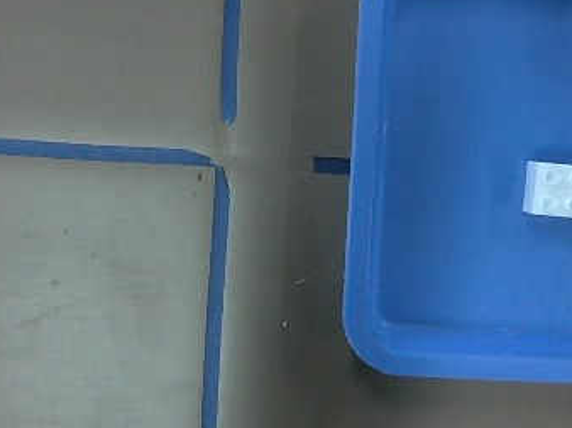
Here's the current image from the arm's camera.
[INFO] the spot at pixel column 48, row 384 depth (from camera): 504 millimeters
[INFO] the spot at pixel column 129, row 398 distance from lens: 506 millimeters
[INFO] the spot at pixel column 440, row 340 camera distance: 494 millimeters
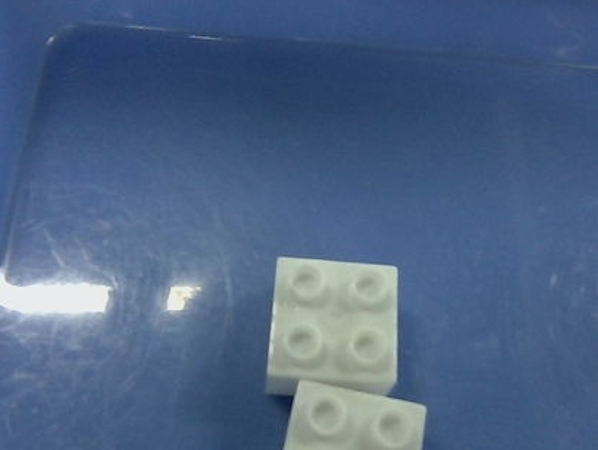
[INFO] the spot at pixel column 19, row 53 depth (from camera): 219 millimeters
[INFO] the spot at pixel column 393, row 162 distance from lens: 219 millimeters
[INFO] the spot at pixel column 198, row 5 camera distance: 231 millimeters
